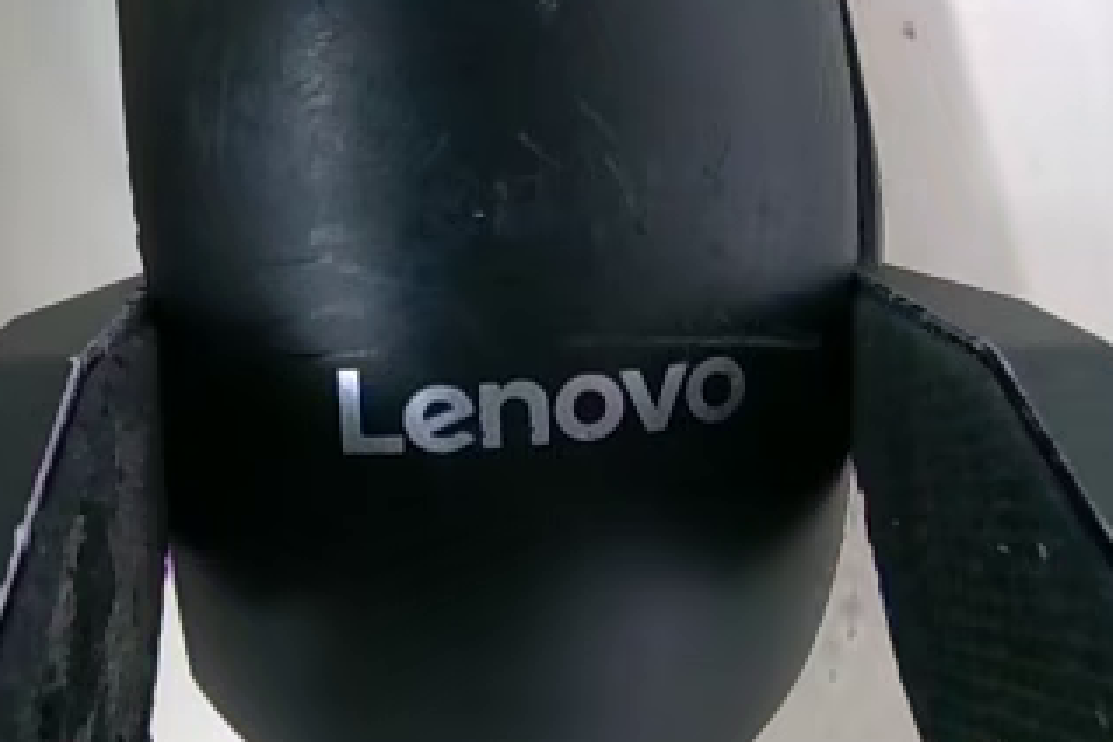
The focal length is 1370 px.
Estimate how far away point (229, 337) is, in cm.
8.9
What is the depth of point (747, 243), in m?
0.089
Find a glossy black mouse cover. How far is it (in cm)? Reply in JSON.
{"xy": [495, 113], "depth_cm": 8.8}
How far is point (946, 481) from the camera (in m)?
0.078
